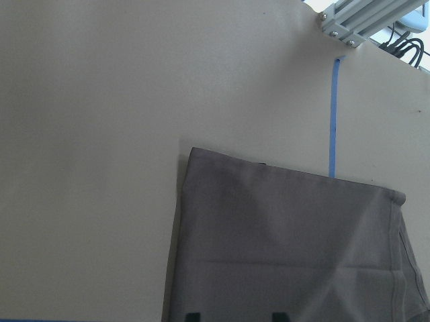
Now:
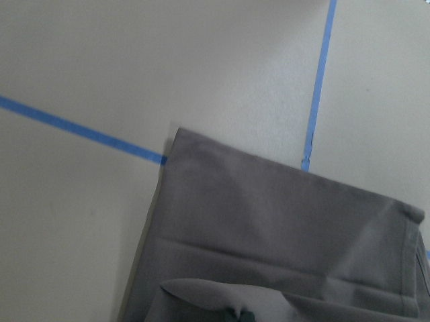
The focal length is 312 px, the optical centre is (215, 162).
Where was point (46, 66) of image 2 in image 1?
[54, 261]
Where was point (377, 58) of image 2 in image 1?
[376, 141]
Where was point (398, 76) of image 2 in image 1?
[394, 155]
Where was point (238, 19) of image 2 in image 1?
[250, 133]
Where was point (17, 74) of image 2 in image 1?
[21, 284]
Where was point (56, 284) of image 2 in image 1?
out of view
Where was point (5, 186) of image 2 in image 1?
out of view
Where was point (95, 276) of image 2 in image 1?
out of view
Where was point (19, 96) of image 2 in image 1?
[30, 313]
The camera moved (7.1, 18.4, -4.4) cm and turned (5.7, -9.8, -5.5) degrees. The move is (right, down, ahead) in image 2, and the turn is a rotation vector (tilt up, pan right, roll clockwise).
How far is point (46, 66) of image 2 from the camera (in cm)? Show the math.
Match in image 1: (54, 261)
Lens distortion: small
Corrected for the turn = (54, 261) rotated by (-5.7, 9.8, 5.5) degrees = (103, 275)
Shift in y = 275 - 66 = 209 px
Pixels from centre = 275 - 162 = 113 px
Depth = (focal length * move down - pixels from centre * move ahead) / shift = (312 * 18.4 - 113 * (-4.4)) / 209 = (5740.8 - (-497.2)) / 209 = 6238 / 209 = 29.8 cm
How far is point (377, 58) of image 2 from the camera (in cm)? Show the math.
Match in image 1: (376, 141)
Lens distortion: small
Corrected for the turn = (376, 141) rotated by (-5.7, 9.8, 5.5) degrees = (451, 192)
Shift in y = 192 - 58 = 134 px
Pixels from centre = 192 - 162 = 30 px
Depth = (focal length * move down - pixels from centre * move ahead) / shift = (312 * 18.4 - 30 * (-4.4)) / 134 = (5740.8 - (-132)) / 134 = 5872.8 / 134 = 43.8 cm
